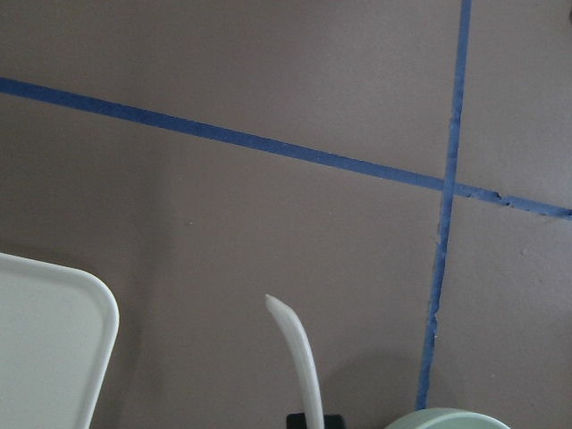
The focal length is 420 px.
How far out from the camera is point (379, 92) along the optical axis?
331mm

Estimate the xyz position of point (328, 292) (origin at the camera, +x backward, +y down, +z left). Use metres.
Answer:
(-0.307, 0.056, -0.031)

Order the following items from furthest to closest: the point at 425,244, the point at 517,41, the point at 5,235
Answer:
1. the point at 517,41
2. the point at 425,244
3. the point at 5,235

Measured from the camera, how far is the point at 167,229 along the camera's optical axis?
11.12 inches

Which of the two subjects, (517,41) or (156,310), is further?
(517,41)

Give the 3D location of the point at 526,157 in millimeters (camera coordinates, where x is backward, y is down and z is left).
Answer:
(-364, -52, -211)

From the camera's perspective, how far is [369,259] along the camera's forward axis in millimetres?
318

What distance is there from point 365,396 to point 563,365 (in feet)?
0.615

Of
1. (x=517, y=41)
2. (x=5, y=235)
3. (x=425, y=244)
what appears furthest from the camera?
(x=517, y=41)

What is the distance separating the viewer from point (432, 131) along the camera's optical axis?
1.119 ft

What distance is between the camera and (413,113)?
13.29 inches

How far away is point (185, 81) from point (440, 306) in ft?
0.845

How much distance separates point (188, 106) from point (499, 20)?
286 mm

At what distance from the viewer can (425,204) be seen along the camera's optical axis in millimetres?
334

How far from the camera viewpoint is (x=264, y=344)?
293mm

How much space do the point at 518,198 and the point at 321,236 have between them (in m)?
0.183

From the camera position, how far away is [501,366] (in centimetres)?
34.0

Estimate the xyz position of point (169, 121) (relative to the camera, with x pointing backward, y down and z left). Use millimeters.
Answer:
(-288, -66, 81)

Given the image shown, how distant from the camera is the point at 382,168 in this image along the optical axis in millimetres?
327

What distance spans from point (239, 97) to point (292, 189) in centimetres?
7.7

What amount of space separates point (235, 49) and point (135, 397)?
249 mm

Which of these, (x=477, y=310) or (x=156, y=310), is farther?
(x=477, y=310)
